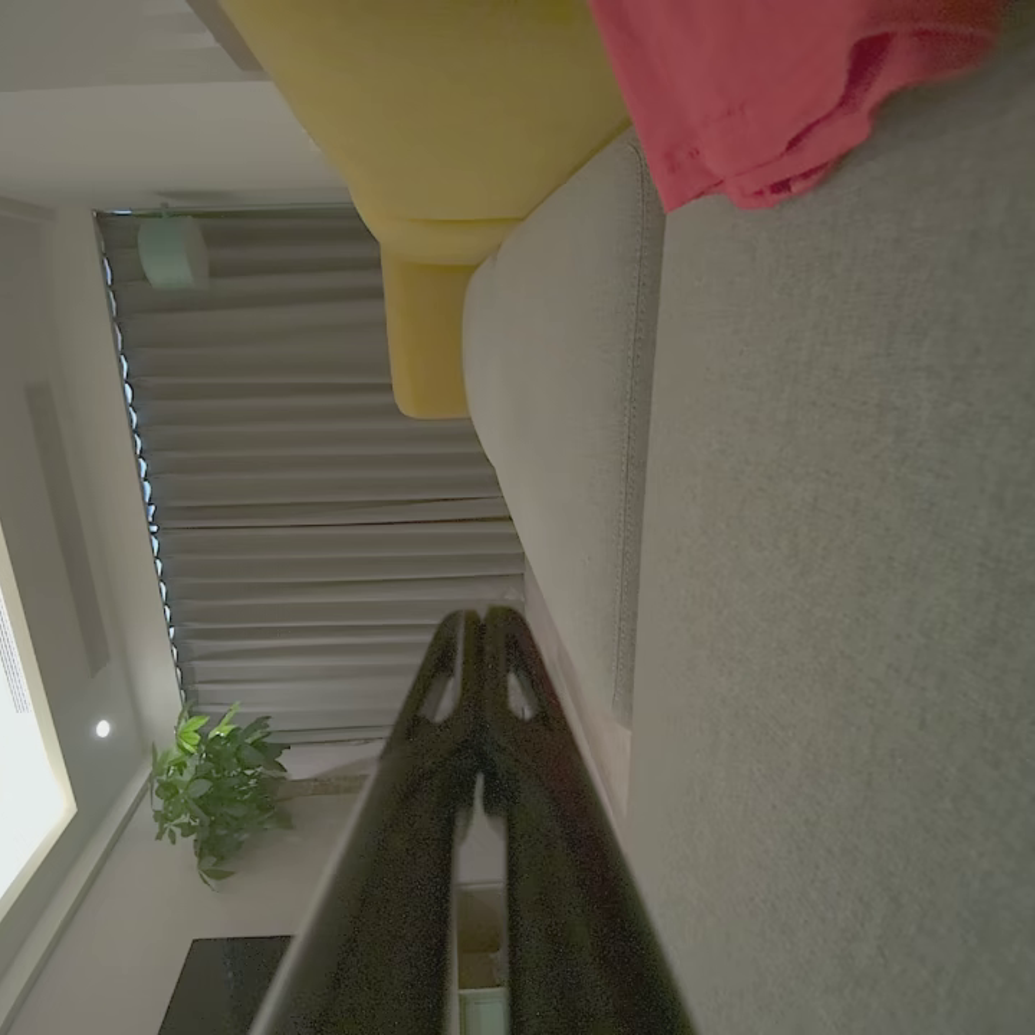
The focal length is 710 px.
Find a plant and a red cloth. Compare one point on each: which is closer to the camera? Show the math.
Plant: at (216, 778), depth ≈ 334.6 cm
Red cloth: at (758, 76), depth ≈ 17.2 cm
Compare the depths: 17.2 < 334.6
Closer to the camera: red cloth
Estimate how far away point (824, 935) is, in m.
0.203
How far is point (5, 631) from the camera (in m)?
2.899
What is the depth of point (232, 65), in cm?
153.4
